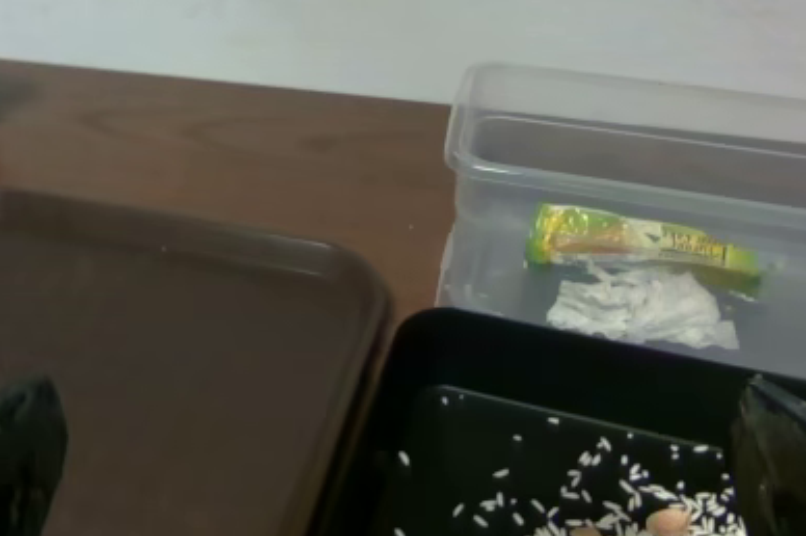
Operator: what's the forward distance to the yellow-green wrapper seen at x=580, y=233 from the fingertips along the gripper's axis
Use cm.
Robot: About 25.2 centimetres
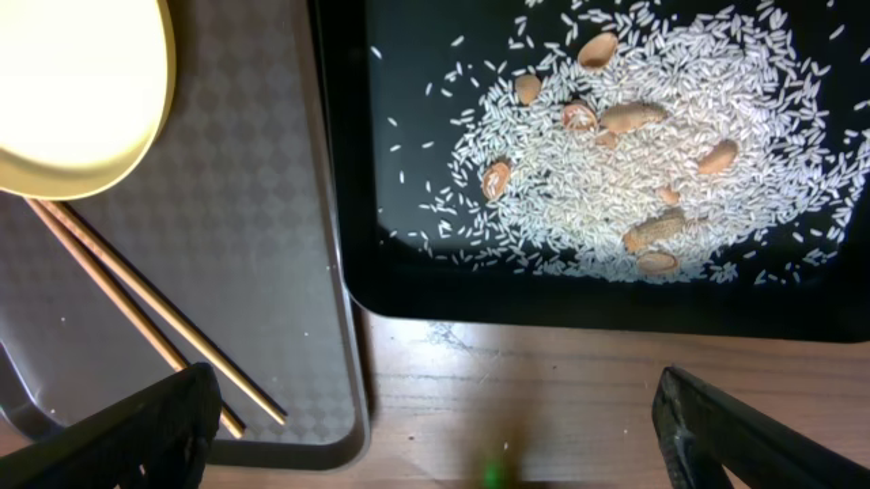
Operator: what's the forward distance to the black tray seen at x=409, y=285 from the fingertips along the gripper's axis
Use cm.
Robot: About 15.3 centimetres
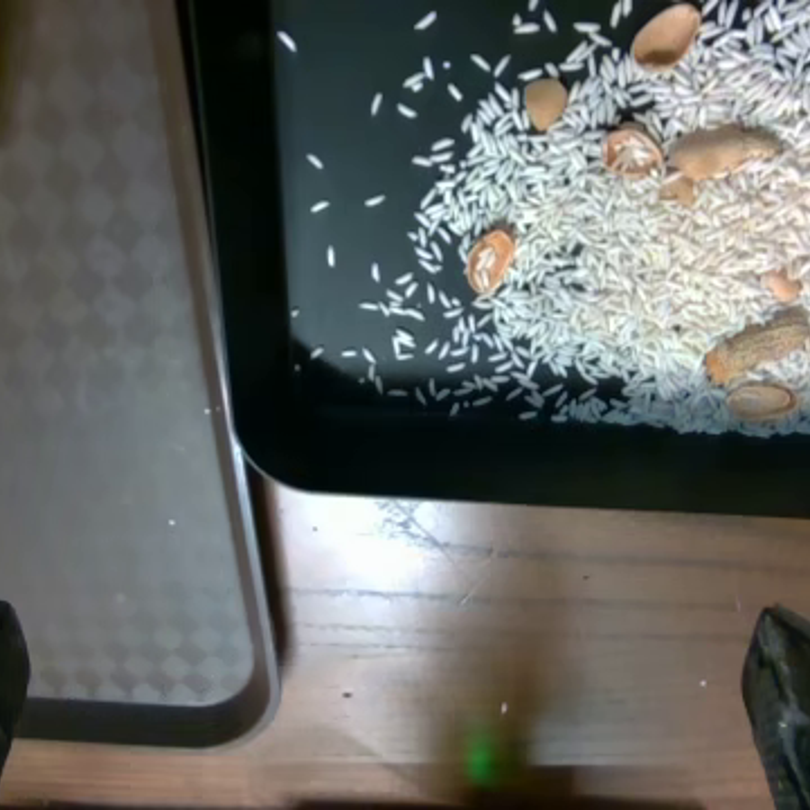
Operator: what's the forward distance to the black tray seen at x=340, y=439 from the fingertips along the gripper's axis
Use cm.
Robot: About 15.5 centimetres
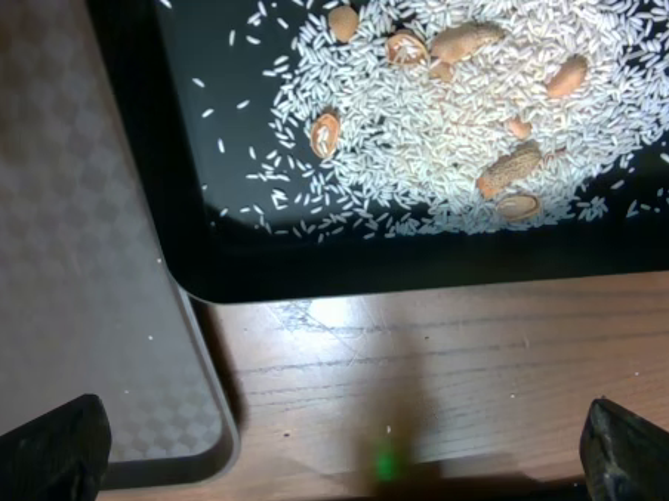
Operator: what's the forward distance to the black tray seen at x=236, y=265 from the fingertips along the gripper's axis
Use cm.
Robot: About 15.8 centimetres
